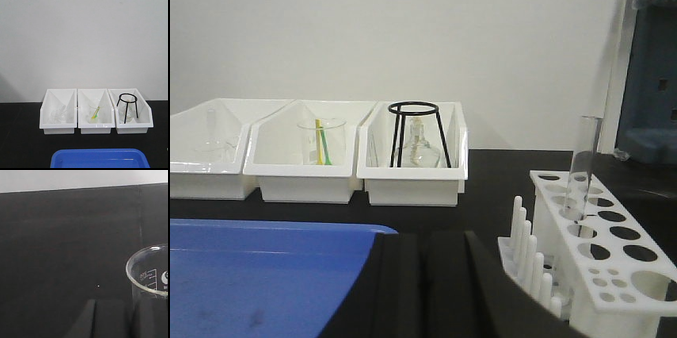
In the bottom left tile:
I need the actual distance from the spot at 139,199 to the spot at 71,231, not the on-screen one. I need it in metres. My estimate is 0.183 metres.
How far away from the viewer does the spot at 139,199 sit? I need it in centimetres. Approximately 69.0 centimetres.
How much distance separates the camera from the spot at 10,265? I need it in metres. Approximately 0.520 metres.
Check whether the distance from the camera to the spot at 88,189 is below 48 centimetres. no
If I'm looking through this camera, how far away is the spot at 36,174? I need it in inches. I'd estimate 31.4 inches.
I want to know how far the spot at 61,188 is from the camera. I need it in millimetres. 806 millimetres or so.
